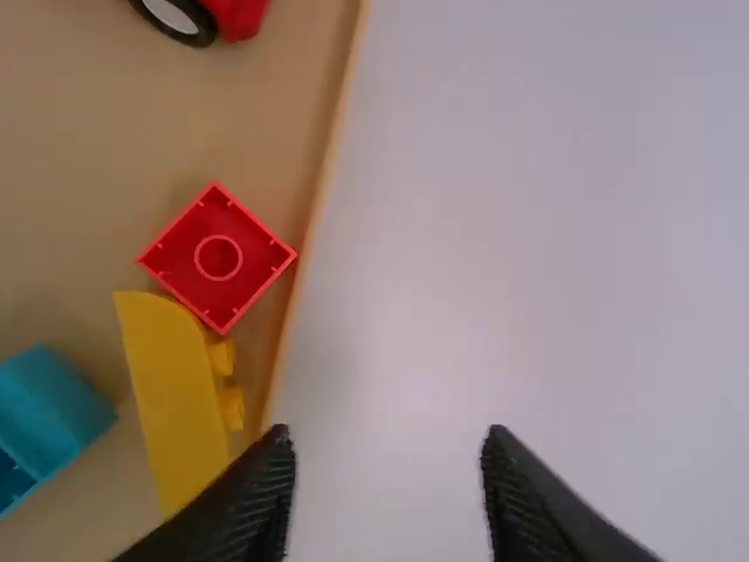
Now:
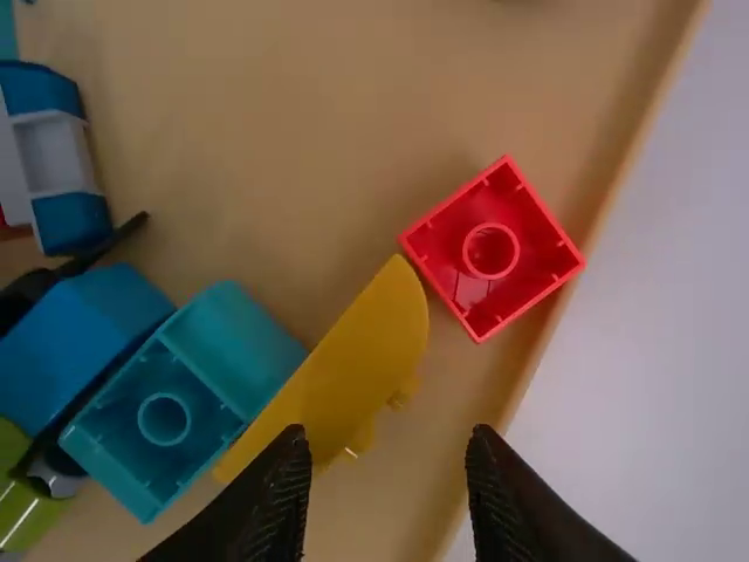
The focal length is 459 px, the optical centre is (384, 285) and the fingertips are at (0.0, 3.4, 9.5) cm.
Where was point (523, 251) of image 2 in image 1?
[246, 252]
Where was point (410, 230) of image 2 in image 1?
[142, 254]
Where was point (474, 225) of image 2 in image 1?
[200, 239]
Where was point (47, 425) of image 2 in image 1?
out of view
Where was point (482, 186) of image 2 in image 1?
[200, 207]
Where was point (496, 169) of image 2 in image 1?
[207, 192]
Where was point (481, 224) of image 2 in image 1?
[205, 237]
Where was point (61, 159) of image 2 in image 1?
out of view
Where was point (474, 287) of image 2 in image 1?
[210, 289]
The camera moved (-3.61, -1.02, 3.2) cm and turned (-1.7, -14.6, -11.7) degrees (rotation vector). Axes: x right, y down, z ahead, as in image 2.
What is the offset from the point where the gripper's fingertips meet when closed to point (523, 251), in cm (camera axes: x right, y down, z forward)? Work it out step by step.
Match in image 1: (246, 252)
Lens distortion: small
With the camera's turn undone = (246, 252) rotated by (1.7, 14.6, 11.7) degrees = (376, 225)
Parallax in x = 376 - 523 = -147 px
Pixels from centre = 376 - 384 = -8 px
Depth = (focal length * move right - pixels from centre * move ahead) / parallax = (459 * (-3.61) - (-8) * 3.2) / (-147) = (-1656.99 - (-25.6)) / (-147) = -1631.39 / (-147) = 11.1 cm
Right of the camera = (x - centre x) * depth / focal length = (523 - 384) * 11.1 / 459 = 3.4 cm
Down from the camera = (y - centre y) * depth / focal length = (251 - 285) * 11.1 / 459 = -0.8 cm
Offset = (right, down, depth) - fingertips = (3.4, -0.8, 11.1) - (0.0, 3.4, 9.5) = (3.4, -4.2, 1.6) cm
Between the fingers? no
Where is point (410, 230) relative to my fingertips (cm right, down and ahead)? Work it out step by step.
Match in image 1: (142, 254)
Lens distortion: small
With the camera's turn undone = (142, 254) rotated by (1.7, 14.6, 11.7) degrees = (286, 211)
Parallax in x = 286 - 410 = -124 px
Pixels from centre = 286 - 384 = -98 px
Depth = (focal length * move right - pixels from centre * move ahead) / parallax = (459 * (-3.61) - (-98) * 3.2) / (-124) = (-1656.99 - (-313.6)) / (-124) = -1343.39 / (-124) = 10.8 cm
Right of the camera = (x - centre x) * depth / focal length = (410 - 384) * 10.8 / 459 = 0.6 cm
Down from the camera = (y - centre y) * depth / focal length = (230 - 285) * 10.8 / 459 = -1.3 cm
Offset = (right, down, depth) - fingertips = (0.6, -1.3, 10.8) - (0.0, 3.4, 9.5) = (0.6, -4.7, 1.3) cm
Between the fingers? no
